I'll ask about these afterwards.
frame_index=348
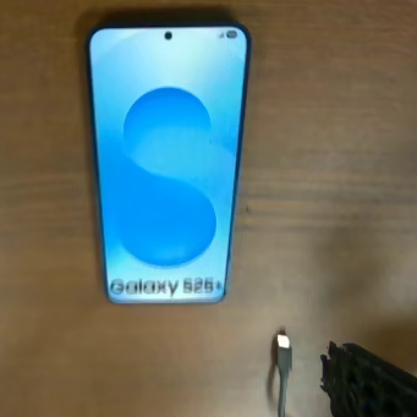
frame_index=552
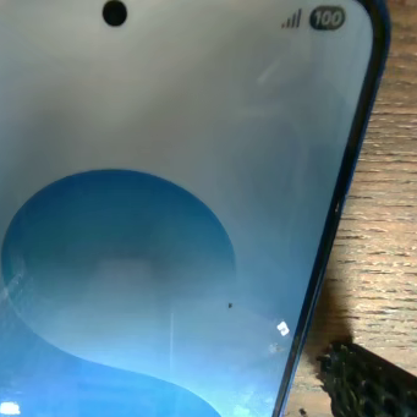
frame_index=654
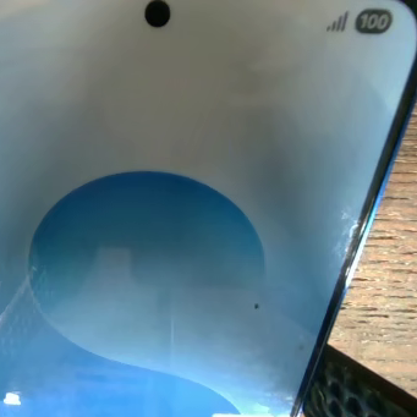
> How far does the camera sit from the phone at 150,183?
6.6 centimeters
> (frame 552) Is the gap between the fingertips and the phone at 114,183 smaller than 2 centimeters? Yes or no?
no
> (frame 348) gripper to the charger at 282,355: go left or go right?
right
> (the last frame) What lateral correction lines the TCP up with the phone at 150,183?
0.1 centimeters to the right
